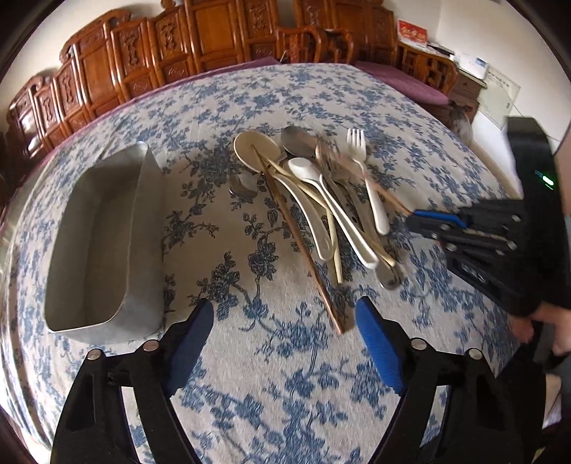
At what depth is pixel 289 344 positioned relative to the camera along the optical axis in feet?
0.48

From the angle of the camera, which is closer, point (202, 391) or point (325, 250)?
point (202, 391)

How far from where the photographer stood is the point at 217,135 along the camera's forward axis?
0.28 metres

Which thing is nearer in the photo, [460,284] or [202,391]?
[202,391]

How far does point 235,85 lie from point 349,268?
1.539ft

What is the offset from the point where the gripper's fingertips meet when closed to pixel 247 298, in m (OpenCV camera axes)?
(-0.029, 0.008, 0.033)

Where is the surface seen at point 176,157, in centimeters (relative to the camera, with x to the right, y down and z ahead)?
(-14.8, -11.6, 25.8)

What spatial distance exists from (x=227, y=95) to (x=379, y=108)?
1.002 ft

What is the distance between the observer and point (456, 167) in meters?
0.25

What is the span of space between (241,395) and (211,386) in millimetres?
23

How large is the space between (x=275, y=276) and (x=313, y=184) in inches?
3.63

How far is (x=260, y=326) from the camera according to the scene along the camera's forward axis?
15.3 centimetres

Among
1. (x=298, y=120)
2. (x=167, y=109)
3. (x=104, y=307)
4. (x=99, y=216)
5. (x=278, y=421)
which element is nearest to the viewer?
(x=278, y=421)

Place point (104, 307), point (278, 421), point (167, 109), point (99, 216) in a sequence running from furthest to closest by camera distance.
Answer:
point (167, 109) > point (99, 216) > point (104, 307) > point (278, 421)

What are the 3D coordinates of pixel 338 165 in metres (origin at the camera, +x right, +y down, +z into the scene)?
(0.062, -0.090, 0.238)

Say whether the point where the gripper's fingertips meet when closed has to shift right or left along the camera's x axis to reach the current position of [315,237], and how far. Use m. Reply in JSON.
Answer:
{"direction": "right", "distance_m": 0.024}

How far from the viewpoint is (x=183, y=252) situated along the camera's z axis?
7.29 inches

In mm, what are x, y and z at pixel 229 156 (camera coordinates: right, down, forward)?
(-69, -108, 252)

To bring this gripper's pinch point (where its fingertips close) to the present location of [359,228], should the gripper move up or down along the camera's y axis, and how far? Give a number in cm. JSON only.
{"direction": "up", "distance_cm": 4.8}

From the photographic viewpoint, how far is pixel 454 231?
0.443 feet

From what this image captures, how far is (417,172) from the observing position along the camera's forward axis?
239 millimetres

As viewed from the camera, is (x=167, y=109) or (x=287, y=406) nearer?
(x=287, y=406)

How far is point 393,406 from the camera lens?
0.12m

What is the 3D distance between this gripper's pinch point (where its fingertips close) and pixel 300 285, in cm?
4.1

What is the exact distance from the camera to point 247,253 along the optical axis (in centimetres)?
18.4

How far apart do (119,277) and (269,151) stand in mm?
211

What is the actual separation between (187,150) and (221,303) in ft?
0.73
